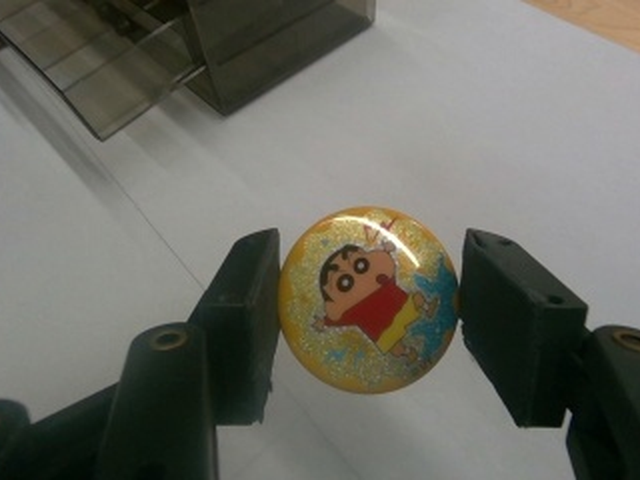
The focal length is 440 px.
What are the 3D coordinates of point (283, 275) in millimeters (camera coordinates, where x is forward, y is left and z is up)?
(92, 8, -7)

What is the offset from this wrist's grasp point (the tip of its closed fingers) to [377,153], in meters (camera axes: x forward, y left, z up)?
(0.131, -0.020, 0.055)

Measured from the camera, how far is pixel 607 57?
10.72 inches

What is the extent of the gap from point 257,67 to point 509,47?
0.551 ft

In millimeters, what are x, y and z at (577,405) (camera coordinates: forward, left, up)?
(67, -40, -26)

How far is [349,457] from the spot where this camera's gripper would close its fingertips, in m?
0.09

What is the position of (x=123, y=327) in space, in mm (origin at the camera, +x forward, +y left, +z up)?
(199, 89, -39)

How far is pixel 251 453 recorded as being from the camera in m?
0.17

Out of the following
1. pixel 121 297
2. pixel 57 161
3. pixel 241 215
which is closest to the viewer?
pixel 121 297

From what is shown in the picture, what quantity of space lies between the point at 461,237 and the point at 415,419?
89 millimetres

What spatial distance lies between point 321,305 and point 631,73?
0.29 metres

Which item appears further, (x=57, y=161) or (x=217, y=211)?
(x=57, y=161)

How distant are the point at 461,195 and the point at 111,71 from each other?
18.1 cm

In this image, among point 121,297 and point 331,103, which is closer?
point 121,297

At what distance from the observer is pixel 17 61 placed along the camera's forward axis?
0.32m

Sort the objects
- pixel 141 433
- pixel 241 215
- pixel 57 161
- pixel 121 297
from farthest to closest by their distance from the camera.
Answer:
pixel 57 161
pixel 241 215
pixel 121 297
pixel 141 433

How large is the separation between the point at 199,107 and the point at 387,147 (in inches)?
4.78

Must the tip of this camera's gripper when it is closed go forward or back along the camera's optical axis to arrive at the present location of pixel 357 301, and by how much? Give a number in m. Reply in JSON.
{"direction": "back", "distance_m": 0.028}

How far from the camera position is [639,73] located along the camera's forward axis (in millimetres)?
263

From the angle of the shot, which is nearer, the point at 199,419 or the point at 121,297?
the point at 199,419

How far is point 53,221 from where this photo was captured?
23.5cm

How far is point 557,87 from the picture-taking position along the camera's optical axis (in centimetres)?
26.1

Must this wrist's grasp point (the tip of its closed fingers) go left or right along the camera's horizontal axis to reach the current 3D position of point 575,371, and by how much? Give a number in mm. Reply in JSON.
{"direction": "right", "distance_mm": 28}

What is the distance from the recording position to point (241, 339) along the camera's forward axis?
0.234 ft

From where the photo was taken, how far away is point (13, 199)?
0.805ft

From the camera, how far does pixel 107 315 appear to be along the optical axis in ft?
0.67

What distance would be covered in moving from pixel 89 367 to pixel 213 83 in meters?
0.16
